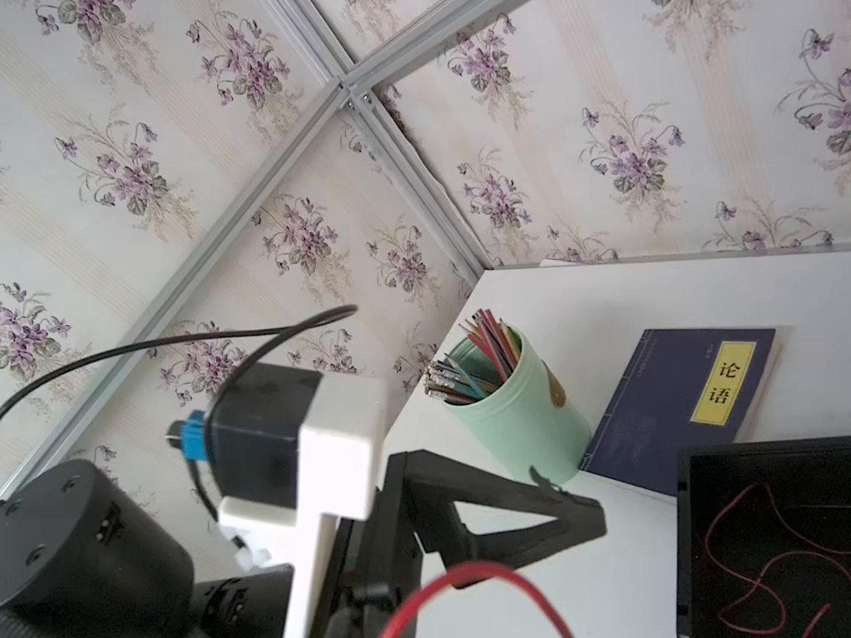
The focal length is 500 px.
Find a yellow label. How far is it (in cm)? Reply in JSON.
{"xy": [729, 383], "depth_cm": 48.4}
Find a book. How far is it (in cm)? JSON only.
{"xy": [654, 408], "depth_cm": 52.2}
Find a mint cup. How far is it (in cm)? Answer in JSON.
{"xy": [522, 430], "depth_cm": 50.7}
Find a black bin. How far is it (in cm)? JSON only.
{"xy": [783, 449], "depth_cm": 36.5}
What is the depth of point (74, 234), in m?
0.610
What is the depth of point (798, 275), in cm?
51.4
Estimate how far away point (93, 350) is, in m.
0.632
